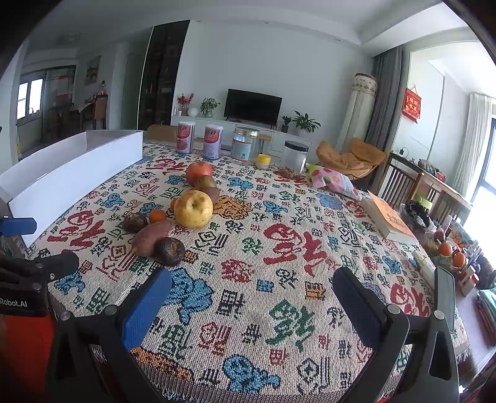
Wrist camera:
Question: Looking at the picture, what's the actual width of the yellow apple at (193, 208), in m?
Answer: Probably around 0.064 m.

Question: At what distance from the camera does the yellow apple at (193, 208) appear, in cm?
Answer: Somewhere near 29.4 cm.

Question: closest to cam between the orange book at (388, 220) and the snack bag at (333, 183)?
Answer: The closer one is the orange book.

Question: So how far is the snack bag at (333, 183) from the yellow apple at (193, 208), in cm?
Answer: Close to 46.8 cm.

